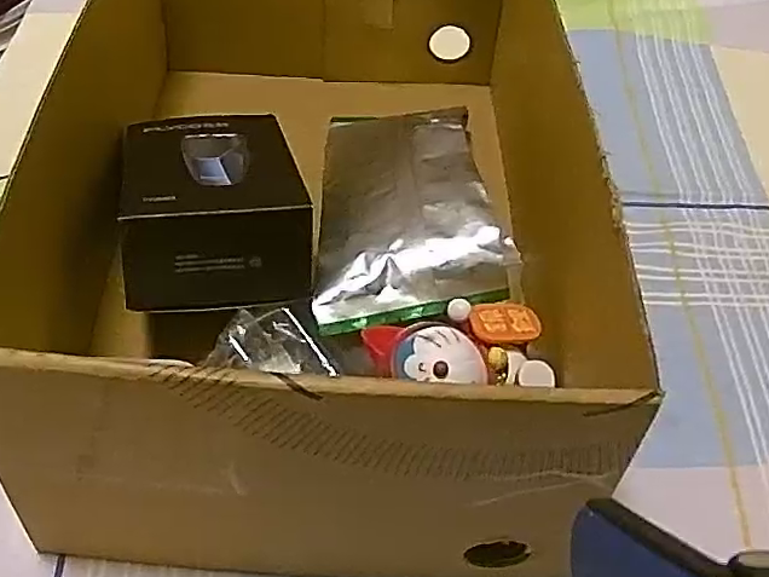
width of the black box at (217, 217) in scene - 3.0 inches
the cardboard box at (298, 9) compared to the black box at (217, 217), nearer - The black box
